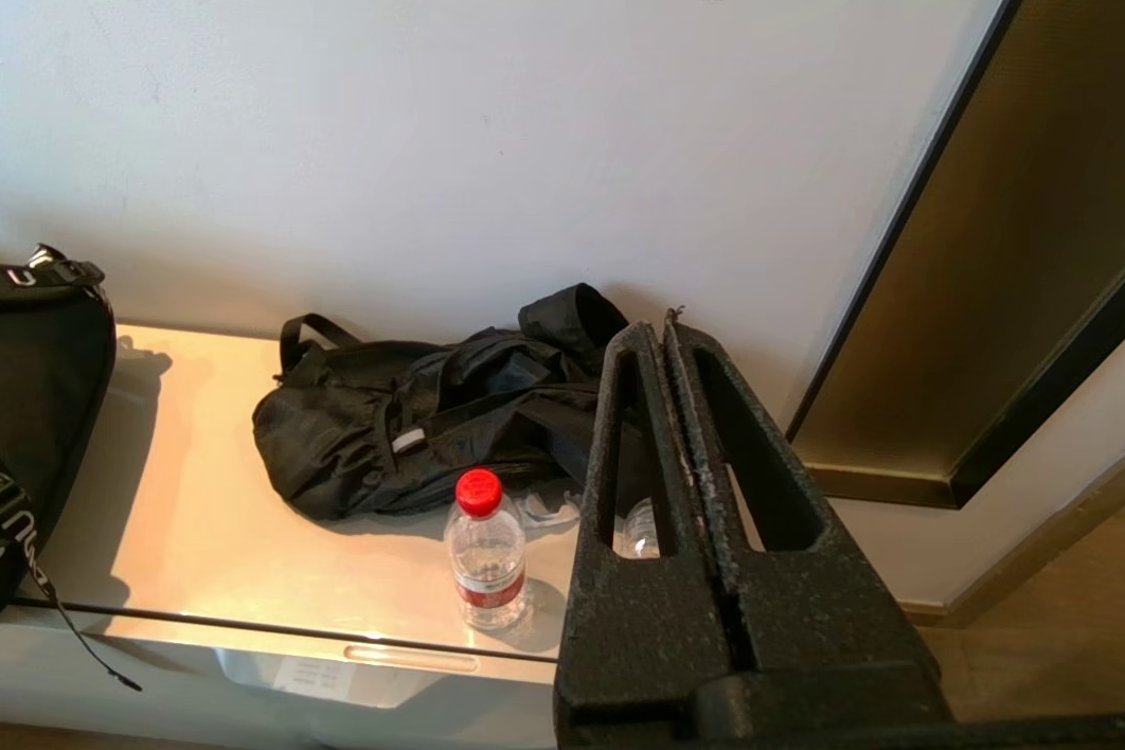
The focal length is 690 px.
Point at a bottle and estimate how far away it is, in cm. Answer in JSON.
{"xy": [485, 536], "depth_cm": 53.6}
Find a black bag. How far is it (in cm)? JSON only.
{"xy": [0, 329], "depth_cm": 65.0}
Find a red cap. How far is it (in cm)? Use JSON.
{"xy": [481, 486], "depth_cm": 51.3}
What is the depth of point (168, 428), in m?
0.806
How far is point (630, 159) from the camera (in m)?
0.668
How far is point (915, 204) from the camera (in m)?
0.689
